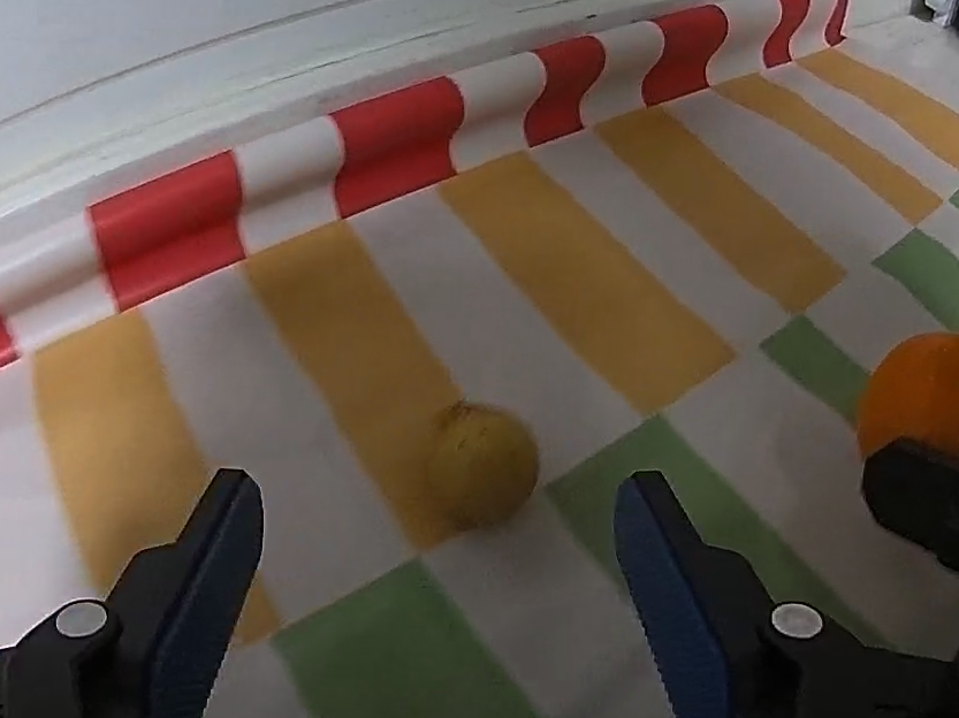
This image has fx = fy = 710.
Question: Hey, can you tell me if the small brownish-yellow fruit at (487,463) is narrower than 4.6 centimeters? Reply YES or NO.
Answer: YES

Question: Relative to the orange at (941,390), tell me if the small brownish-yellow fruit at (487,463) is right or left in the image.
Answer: left

